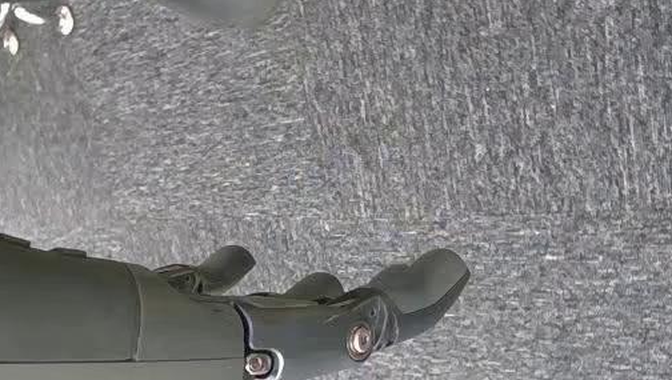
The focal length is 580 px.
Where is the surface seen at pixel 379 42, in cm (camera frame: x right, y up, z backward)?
(5.2, 18.0, -71.2)

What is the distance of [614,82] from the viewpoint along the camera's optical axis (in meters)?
0.582

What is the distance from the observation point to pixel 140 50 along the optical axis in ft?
3.123

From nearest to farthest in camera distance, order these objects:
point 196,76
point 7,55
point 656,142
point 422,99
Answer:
1. point 656,142
2. point 422,99
3. point 196,76
4. point 7,55

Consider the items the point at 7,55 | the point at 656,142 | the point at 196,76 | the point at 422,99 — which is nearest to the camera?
the point at 656,142

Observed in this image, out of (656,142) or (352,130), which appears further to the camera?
(352,130)

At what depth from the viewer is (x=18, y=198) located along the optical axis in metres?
1.316

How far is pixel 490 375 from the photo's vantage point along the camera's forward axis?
0.731 m

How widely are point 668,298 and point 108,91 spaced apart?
35.97 inches

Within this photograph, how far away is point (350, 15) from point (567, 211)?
13.63 inches

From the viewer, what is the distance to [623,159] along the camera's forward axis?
1.945 feet

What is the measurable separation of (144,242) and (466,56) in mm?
704

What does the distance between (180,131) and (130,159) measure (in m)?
0.157

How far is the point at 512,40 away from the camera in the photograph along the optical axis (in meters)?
0.626

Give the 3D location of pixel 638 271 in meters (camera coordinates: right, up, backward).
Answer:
(0.313, -0.085, -0.609)

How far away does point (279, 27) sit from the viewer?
2.584 ft

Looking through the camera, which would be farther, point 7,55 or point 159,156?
point 7,55

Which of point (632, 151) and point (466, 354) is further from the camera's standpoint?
point (466, 354)

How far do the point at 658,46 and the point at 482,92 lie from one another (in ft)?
0.566

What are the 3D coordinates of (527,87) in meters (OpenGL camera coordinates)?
(0.203, 0.109, -0.629)

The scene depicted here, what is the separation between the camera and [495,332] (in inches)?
28.11

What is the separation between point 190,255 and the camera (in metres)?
1.009

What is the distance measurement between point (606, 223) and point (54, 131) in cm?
103.3
